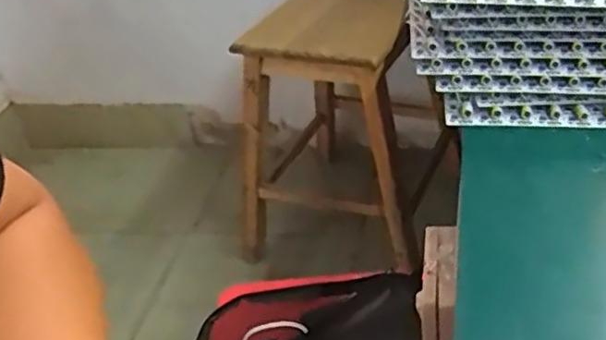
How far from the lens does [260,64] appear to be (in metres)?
1.210

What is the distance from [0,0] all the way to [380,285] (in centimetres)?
137.8

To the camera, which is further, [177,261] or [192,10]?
[192,10]

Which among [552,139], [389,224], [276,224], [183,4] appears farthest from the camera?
[183,4]

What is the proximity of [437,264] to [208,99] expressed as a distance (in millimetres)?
1399

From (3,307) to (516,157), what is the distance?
32.1cm

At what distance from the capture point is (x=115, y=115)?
6.147ft

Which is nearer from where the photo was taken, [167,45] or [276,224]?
[276,224]

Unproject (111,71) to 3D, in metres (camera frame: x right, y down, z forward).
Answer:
(-0.469, -0.243, 1.839)

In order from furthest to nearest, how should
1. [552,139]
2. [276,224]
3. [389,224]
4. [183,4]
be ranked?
1. [183,4]
2. [276,224]
3. [389,224]
4. [552,139]

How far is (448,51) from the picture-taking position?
519 millimetres

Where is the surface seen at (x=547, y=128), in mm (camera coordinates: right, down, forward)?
(184, -32, 479)

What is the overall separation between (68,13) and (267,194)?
755 millimetres

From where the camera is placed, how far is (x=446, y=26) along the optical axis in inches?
20.13

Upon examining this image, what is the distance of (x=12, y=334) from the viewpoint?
0.318 meters

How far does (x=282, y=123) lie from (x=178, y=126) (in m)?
0.262

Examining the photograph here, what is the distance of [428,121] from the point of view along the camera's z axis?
1.545m

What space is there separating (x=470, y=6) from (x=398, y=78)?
96.1 cm

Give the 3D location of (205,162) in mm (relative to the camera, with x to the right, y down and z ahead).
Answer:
(-242, -16, 1811)

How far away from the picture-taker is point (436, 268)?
1.438 ft

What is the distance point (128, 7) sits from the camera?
174.7 cm

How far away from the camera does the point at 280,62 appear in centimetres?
118.9

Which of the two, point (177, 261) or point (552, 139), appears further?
point (177, 261)
